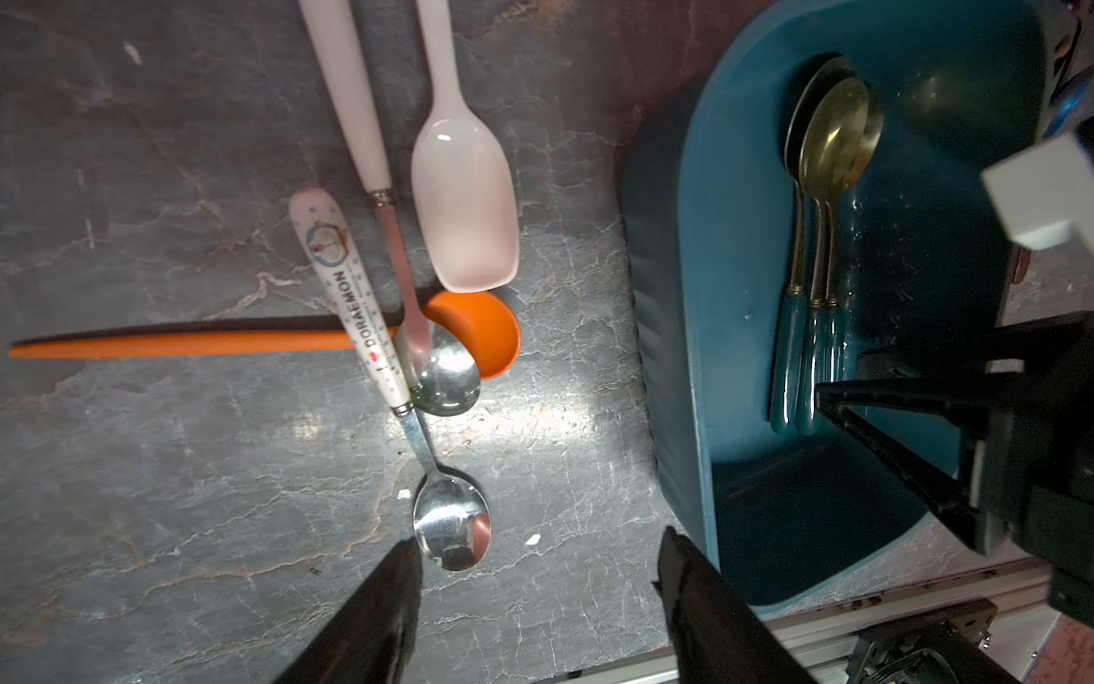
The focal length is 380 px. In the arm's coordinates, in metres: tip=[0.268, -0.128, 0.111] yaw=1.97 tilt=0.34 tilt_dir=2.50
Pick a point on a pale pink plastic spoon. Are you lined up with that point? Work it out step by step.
Pale pink plastic spoon: at (465, 207)
Where the gripper would land: (483, 389)
Error right in the image ~ -0.005 m
Error up in the image ~ 0.078 m
Image right, in the arm's axes = (cos(yaw), sin(yaw)) = (cos(1.97), sin(1.97)) = (-0.389, 0.921)
Image up, in the arm's axes = (-sin(yaw), cos(yaw)) = (-0.921, -0.389)
Move = error right * image right + error up * image up = -0.005 * (-0.389, 0.921) + 0.078 * (-0.921, -0.389) = (-0.070, -0.035) m
New position = tip + move = (0.268, -0.128) + (-0.070, -0.035) = (0.198, -0.163) m
Distance to move = sqrt((-0.070)**2 + (-0.035)**2) = 0.078 m
Lined up (within 0.02 m)? 0.078 >= 0.02, so no
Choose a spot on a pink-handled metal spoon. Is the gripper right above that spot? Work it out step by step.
Pink-handled metal spoon: at (408, 284)
Where the gripper would land: (483, 389)
Error right in the image ~ -0.029 m
Error up in the image ~ 0.051 m
Image right, in the arm's axes = (cos(yaw), sin(yaw)) = (cos(1.97), sin(1.97)) = (-0.389, 0.921)
Image up, in the arm's axes = (-sin(yaw), cos(yaw)) = (-0.921, -0.389)
Move = error right * image right + error up * image up = -0.029 * (-0.389, 0.921) + 0.051 * (-0.921, -0.389) = (-0.036, -0.047) m
New position = tip + move = (0.268, -0.128) + (-0.036, -0.047) = (0.232, -0.175) m
Distance to move = sqrt((-0.036)**2 + (-0.047)**2) = 0.059 m
Lined up (within 0.02 m)? 0.059 >= 0.02, so no
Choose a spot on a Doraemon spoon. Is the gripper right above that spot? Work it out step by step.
Doraemon spoon: at (379, 331)
Where the gripper would land: (483, 389)
Error right in the image ~ -0.041 m
Error up in the image ~ 0.036 m
Image right, in the arm's axes = (cos(yaw), sin(yaw)) = (cos(1.97), sin(1.97)) = (-0.389, 0.921)
Image up, in the arm's axes = (-sin(yaw), cos(yaw)) = (-0.921, -0.389)
Move = error right * image right + error up * image up = -0.041 * (-0.389, 0.921) + 0.036 * (-0.921, -0.389) = (-0.017, -0.052) m
New position = tip + move = (0.268, -0.128) + (-0.017, -0.052) = (0.251, -0.180) m
Distance to move = sqrt((-0.017)**2 + (-0.052)**2) = 0.055 m
Lined up (within 0.02 m)? 0.055 >= 0.02, so no
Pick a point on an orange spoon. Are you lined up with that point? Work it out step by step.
Orange spoon: at (473, 331)
Where the gripper would land: (483, 389)
Error right in the image ~ -0.005 m
Error up in the image ~ 0.030 m
Image right, in the arm's axes = (cos(yaw), sin(yaw)) = (cos(1.97), sin(1.97)) = (-0.389, 0.921)
Image up, in the arm's axes = (-sin(yaw), cos(yaw)) = (-0.921, -0.389)
Move = error right * image right + error up * image up = -0.005 * (-0.389, 0.921) + 0.030 * (-0.921, -0.389) = (-0.026, -0.016) m
New position = tip + move = (0.268, -0.128) + (-0.026, -0.016) = (0.242, -0.144) m
Distance to move = sqrt((-0.026)**2 + (-0.016)**2) = 0.031 m
Lined up (within 0.02 m)? 0.031 >= 0.02, so no
